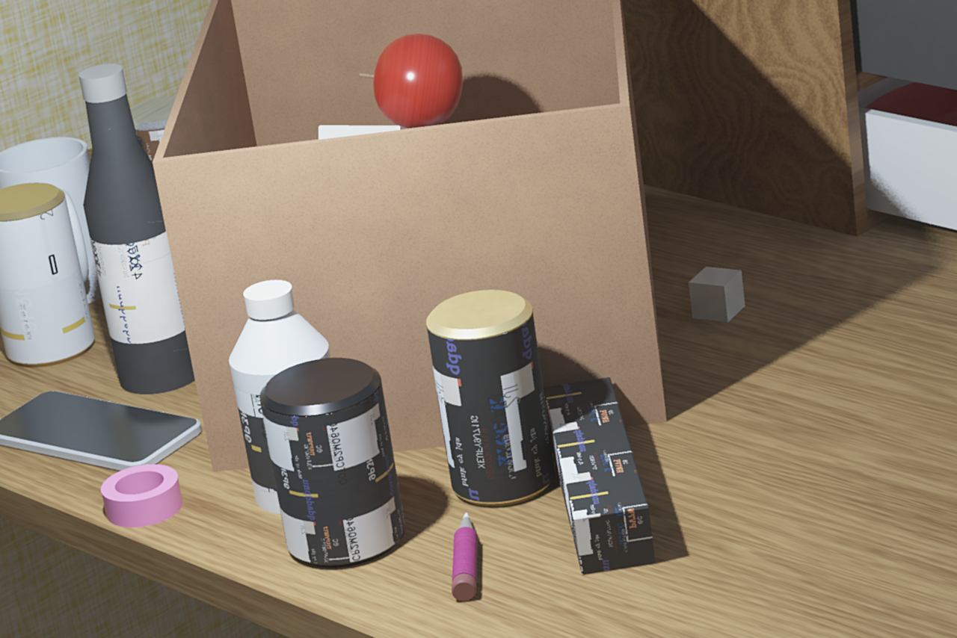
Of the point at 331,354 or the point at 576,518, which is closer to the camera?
the point at 576,518

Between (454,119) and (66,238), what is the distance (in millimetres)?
328

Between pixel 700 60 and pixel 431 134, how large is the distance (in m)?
0.42

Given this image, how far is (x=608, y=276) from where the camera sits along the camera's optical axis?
1739mm

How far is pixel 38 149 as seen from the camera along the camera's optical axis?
2.11 m

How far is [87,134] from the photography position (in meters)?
2.42

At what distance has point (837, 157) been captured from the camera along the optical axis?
2.00m

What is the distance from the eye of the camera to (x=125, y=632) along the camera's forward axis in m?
2.57

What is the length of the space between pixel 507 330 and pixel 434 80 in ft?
1.01

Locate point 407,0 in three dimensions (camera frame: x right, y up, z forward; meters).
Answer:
(-0.054, 0.242, 2.078)

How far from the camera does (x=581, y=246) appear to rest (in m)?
1.73

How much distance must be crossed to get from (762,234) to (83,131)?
2.229ft

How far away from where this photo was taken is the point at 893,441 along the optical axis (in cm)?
171.4

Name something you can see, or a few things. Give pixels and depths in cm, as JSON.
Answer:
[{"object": "can", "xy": [333, 462], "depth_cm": 162.6}]

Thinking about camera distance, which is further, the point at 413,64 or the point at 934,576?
the point at 413,64

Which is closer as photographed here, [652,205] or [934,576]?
[934,576]

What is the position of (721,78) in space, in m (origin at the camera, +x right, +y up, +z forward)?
(0.183, 0.181, 2.058)

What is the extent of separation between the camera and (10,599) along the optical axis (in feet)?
8.07
